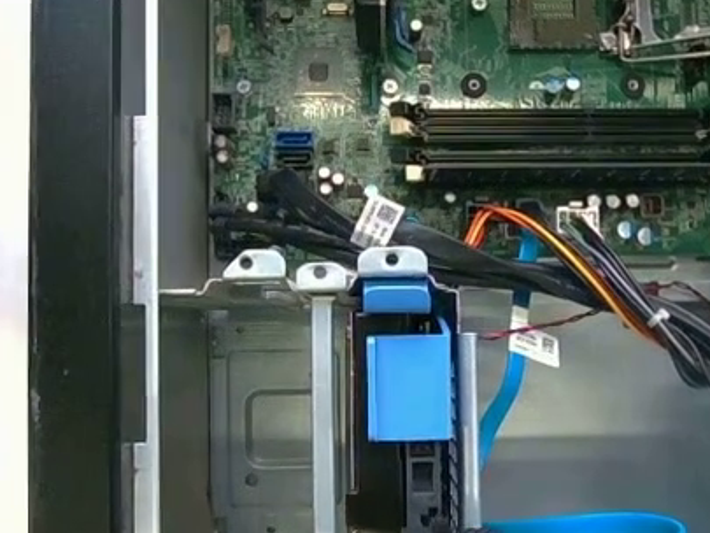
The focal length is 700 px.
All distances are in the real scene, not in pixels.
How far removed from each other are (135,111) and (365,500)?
10.9cm

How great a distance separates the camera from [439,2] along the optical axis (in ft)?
1.068

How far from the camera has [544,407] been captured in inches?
12.82

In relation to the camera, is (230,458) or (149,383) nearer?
(149,383)

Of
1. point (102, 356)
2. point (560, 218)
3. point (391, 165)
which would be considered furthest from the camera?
point (391, 165)

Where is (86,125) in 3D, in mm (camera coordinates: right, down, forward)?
(-60, -32, 162)

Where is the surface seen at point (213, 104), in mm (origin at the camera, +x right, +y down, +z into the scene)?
(-62, -72, 316)

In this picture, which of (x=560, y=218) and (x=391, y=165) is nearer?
(x=560, y=218)

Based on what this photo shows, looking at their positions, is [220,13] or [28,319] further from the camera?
[220,13]

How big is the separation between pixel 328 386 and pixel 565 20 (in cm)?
23.2

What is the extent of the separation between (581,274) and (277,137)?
145 millimetres

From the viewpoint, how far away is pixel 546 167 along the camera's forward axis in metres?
0.292

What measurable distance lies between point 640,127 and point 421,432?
0.209 meters

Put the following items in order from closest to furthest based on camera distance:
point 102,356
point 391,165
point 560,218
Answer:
point 102,356
point 560,218
point 391,165

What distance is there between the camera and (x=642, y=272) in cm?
32.0

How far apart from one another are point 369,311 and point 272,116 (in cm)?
17.1

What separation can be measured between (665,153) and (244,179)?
0.190 m

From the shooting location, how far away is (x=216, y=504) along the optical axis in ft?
1.052

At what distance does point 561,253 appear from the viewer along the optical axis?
0.266m

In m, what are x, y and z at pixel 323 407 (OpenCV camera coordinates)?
(-0.008, 0.036, 0.175)

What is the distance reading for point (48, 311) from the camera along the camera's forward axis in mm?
158

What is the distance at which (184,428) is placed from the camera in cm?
27.7

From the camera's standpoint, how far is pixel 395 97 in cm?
32.1
